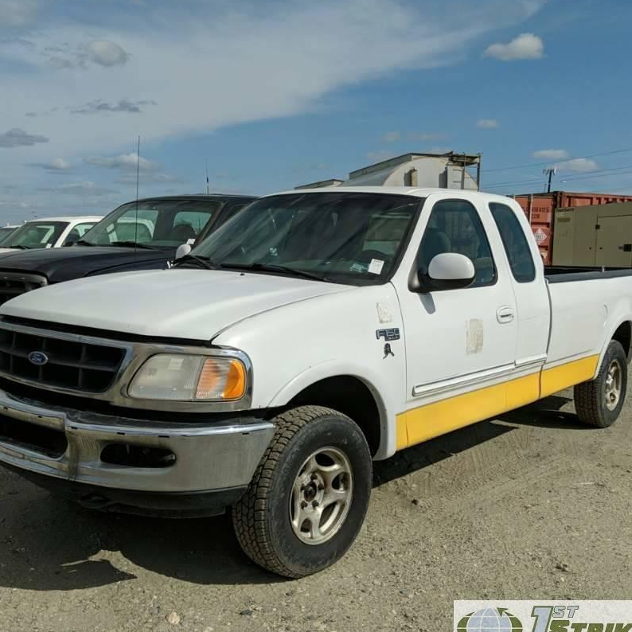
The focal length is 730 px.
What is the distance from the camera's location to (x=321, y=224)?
441 centimetres

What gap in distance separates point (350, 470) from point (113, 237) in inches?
198

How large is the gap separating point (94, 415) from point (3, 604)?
0.96 metres

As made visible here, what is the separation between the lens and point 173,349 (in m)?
3.07

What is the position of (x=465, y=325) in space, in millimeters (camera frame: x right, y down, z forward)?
(883, 54, 4316)

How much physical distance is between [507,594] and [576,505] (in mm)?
1369

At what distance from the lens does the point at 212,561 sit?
3.67 metres

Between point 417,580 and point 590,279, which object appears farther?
point 590,279

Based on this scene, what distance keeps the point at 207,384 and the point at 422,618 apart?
139cm

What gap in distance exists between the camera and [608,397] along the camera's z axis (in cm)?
647

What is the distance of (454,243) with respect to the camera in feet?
14.9

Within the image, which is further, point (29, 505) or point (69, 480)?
point (29, 505)

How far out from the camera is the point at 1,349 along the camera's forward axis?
3.65 m

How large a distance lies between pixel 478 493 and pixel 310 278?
191cm

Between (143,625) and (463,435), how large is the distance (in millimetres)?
3583

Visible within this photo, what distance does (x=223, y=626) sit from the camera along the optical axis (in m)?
3.06

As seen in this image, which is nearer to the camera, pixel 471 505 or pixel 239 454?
pixel 239 454

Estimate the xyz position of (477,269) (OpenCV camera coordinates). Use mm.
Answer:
(1024, -296, 4638)

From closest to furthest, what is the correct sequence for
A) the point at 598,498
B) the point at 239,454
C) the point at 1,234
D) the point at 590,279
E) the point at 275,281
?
the point at 239,454
the point at 275,281
the point at 598,498
the point at 590,279
the point at 1,234

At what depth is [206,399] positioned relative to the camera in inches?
120

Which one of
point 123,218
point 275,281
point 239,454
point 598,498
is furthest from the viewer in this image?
point 123,218

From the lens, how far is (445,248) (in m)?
4.42

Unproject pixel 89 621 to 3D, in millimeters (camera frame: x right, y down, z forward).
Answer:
(-969, 1306, 3086)
